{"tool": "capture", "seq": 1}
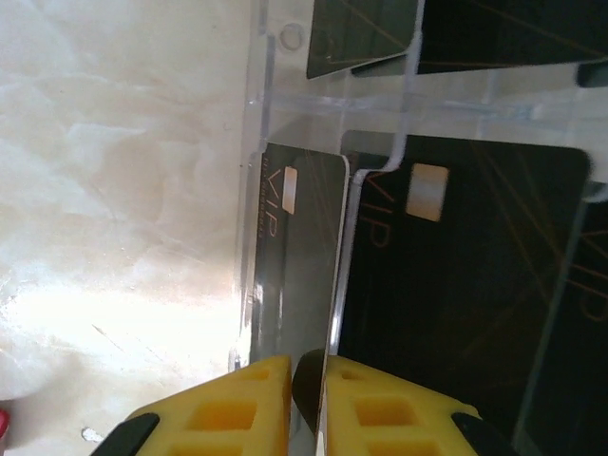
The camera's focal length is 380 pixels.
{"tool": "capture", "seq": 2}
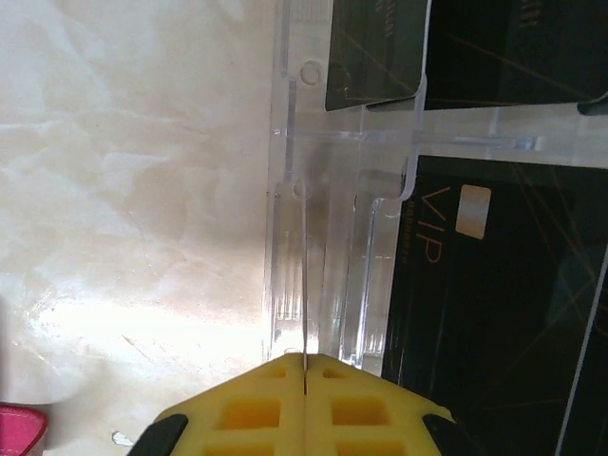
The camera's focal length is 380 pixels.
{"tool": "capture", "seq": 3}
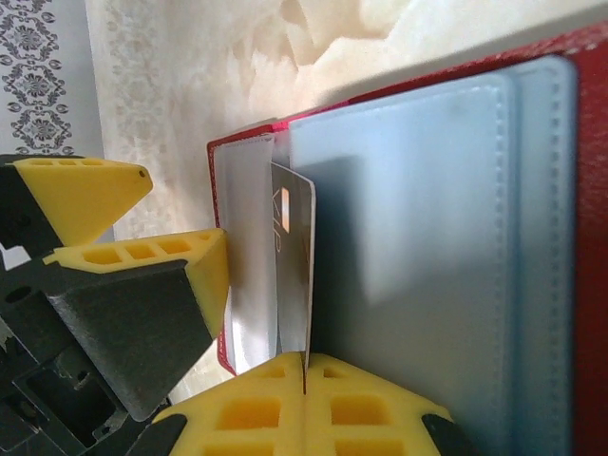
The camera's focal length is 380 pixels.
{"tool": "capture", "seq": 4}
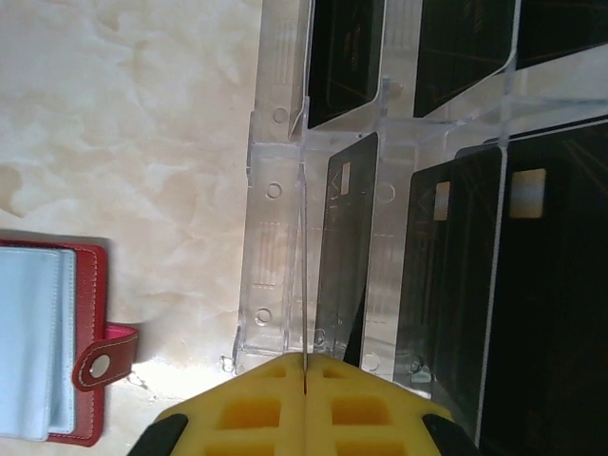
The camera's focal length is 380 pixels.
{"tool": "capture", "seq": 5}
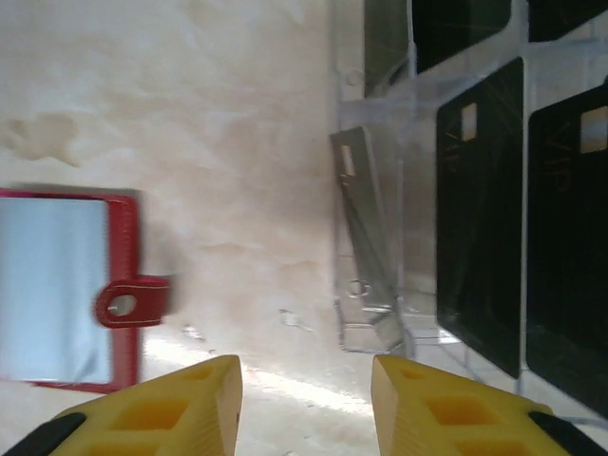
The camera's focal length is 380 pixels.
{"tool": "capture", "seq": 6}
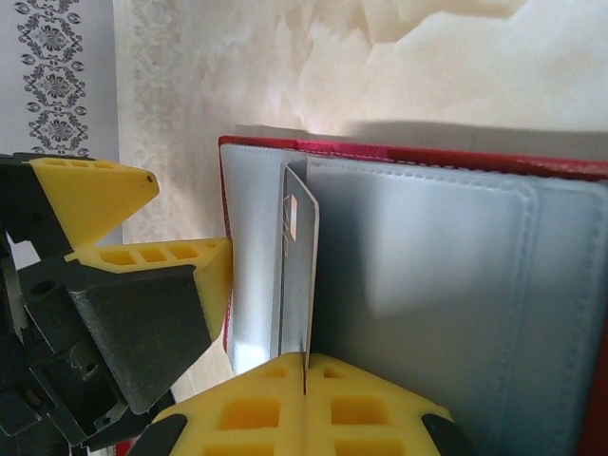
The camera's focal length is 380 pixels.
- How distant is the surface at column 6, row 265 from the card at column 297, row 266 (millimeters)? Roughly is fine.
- about 128 mm
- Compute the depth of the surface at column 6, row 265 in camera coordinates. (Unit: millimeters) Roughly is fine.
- about 150 mm
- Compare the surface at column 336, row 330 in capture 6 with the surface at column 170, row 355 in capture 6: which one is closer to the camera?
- the surface at column 336, row 330 in capture 6
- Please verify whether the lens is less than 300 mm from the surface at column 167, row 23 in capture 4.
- yes
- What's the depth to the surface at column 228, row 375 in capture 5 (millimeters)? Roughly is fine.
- about 82 mm
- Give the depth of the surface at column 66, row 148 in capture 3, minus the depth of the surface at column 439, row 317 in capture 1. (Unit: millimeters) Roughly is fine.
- 472 mm
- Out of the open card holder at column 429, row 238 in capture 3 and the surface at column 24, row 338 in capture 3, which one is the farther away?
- the surface at column 24, row 338 in capture 3
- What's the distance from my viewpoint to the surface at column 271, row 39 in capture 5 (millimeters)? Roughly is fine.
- about 177 mm
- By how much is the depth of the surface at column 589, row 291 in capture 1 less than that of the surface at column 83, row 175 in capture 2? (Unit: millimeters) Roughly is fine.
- 62 mm
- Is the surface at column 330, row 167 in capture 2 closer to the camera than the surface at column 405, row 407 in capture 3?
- no
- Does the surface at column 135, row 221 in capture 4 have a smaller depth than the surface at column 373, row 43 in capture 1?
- no
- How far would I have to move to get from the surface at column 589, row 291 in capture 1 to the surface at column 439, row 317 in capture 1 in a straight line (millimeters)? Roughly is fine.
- about 26 mm
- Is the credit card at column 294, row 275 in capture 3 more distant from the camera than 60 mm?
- yes
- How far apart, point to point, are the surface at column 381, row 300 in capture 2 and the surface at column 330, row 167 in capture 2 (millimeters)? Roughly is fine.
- about 51 mm
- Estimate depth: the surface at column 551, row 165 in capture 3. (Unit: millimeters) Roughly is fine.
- about 51 mm
